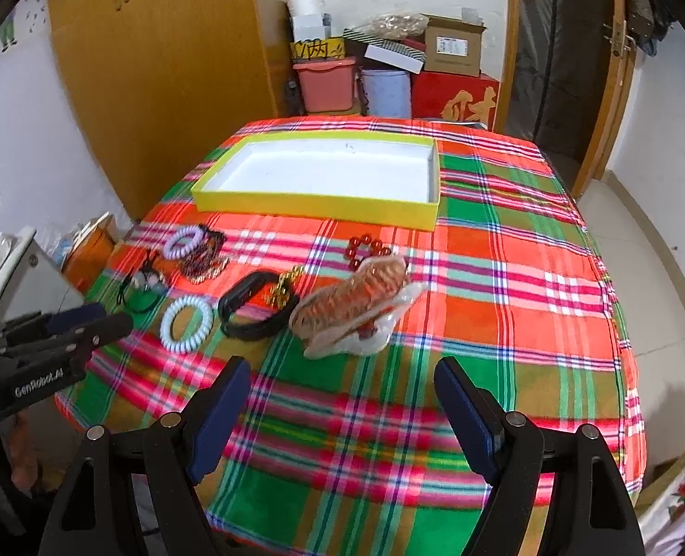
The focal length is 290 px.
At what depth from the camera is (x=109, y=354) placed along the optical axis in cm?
20.1

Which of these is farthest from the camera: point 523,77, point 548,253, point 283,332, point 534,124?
point 534,124

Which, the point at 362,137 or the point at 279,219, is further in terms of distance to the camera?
the point at 362,137

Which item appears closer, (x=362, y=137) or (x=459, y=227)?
(x=459, y=227)

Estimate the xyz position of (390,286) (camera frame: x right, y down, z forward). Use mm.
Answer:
(30, 5, 176)

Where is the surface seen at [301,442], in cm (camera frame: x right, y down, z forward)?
(-2.5, 10.3, 15.7)

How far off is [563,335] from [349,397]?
0.603 feet

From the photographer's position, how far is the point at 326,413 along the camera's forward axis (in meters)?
0.169

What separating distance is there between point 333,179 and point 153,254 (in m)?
0.233

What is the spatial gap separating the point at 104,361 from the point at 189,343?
0.360ft

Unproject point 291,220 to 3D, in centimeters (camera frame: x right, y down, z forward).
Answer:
(-5.3, -6.0, 29.1)

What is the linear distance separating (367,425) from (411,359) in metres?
0.055

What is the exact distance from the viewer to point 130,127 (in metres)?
0.700

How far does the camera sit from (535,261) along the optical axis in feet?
0.763

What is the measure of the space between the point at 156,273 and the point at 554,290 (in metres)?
0.384

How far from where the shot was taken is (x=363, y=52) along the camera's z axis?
0.809m

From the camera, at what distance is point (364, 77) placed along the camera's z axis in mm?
891

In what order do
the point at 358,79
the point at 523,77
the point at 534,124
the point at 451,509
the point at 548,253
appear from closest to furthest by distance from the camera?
the point at 451,509, the point at 548,253, the point at 358,79, the point at 523,77, the point at 534,124

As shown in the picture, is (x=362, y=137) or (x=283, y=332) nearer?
(x=283, y=332)

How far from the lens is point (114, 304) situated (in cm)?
24.0

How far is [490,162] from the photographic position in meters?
0.348

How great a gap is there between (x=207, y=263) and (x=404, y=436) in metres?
0.228

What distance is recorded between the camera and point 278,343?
8.00 inches
